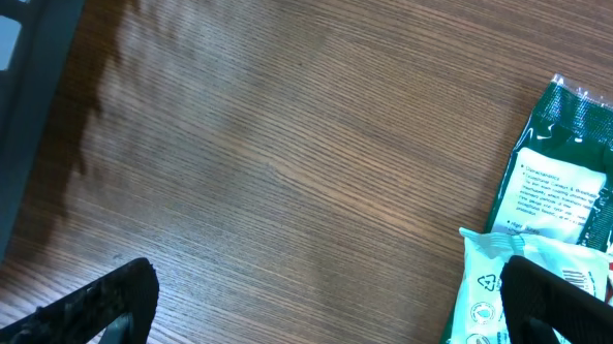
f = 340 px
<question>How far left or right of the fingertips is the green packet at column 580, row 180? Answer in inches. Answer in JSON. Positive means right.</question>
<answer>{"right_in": 5.9}</answer>
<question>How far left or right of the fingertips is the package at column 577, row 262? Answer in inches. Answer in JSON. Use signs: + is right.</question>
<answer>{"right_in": 5.4}</answer>
